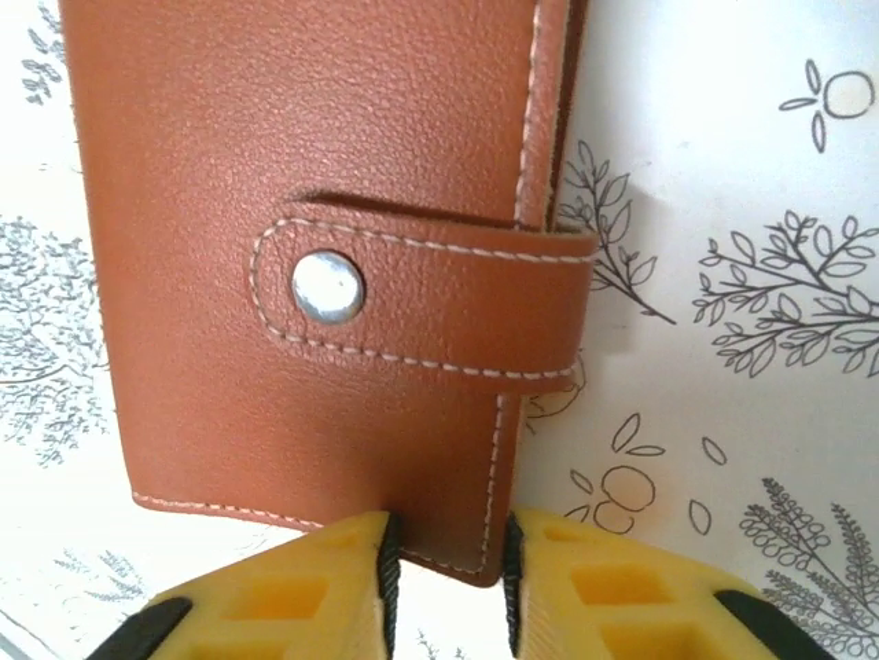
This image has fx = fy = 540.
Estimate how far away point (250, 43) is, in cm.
6.8
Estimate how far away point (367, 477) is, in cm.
8.7
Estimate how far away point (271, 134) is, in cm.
7.1
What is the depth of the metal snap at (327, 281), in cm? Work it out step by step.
Physical size ≈ 1.0 cm
Edges: (327, 252), (327, 323)
Apparent size = 323 − 252 = 71 px
Distance from the camera = focal length × physical size ÷ apparent size = 540 × 1.0 ÷ 71 = 7.6 cm
